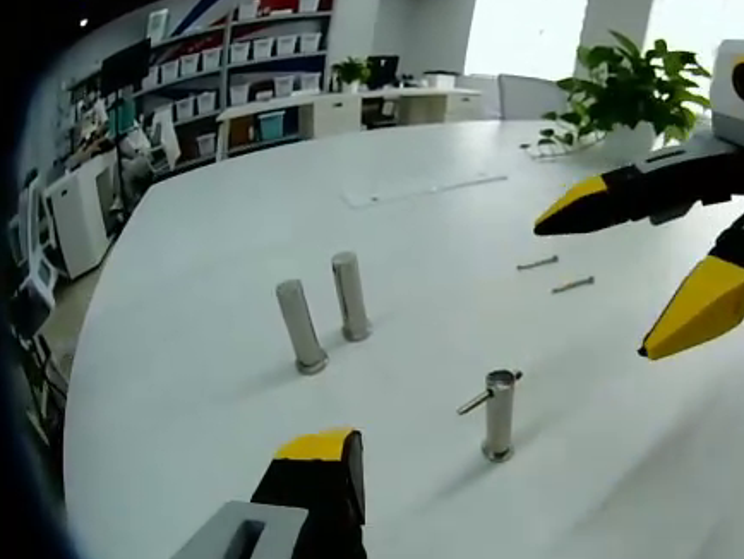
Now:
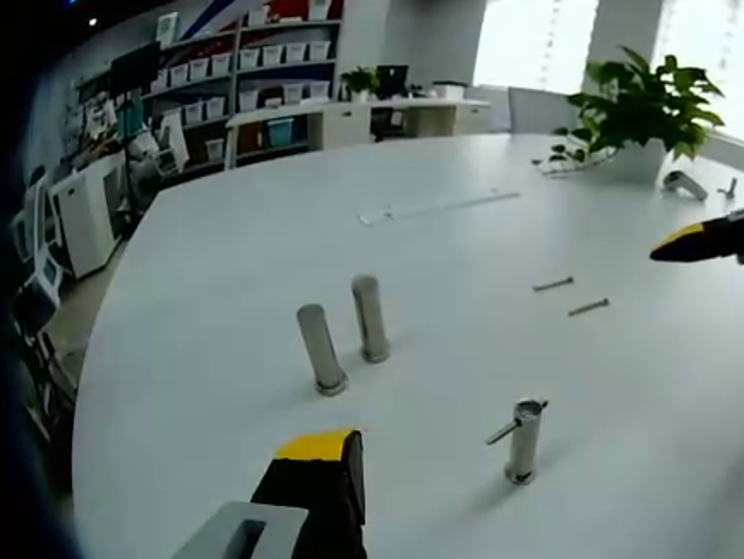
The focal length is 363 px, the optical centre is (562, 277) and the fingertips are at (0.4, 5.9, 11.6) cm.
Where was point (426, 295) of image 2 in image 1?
[408, 275]
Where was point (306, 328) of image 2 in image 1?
[285, 307]
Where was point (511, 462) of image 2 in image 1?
[488, 438]
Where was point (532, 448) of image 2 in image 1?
[507, 422]
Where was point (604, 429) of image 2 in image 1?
[584, 404]
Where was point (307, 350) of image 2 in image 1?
[288, 330]
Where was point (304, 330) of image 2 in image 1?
[284, 309]
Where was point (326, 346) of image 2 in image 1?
[306, 326]
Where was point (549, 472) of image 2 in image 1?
[528, 448]
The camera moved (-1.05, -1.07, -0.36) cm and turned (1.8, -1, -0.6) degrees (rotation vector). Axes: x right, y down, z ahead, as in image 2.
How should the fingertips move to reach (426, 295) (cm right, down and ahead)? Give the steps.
Same point in image 1: (408, 275)
Lens distortion: too large to triangulate
Depth by eye ~ 33.4 cm
Right of the camera ~ -13.3 cm
Down from the camera ~ 1.8 cm
From the fingertips = (right, down, depth) - fingertips = (-13.3, 1.8, 33.4) - (0.4, 5.9, 11.6) = (-13.7, -4.1, 21.8) cm
Between the fingers? no
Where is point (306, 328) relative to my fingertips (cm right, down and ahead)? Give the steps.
Same point in image 1: (285, 307)
Lens distortion: too large to triangulate
Depth by eye ~ 18.2 cm
Right of the camera ~ -16.0 cm
Down from the camera ~ 3.2 cm
From the fingertips = (right, down, depth) - fingertips = (-16.0, 3.2, 18.2) - (0.4, 5.9, 11.6) = (-16.4, -2.7, 6.6) cm
Between the fingers? no
